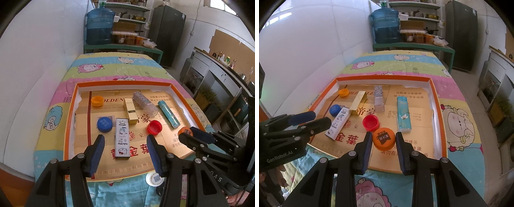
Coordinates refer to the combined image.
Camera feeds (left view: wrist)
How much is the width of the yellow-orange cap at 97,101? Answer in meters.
0.031 m
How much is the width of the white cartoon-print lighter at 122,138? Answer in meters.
0.025 m
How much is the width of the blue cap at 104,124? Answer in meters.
0.031 m
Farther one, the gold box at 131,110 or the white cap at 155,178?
the gold box
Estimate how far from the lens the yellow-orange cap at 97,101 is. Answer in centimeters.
22.4 cm
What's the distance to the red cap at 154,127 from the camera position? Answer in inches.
7.9 in
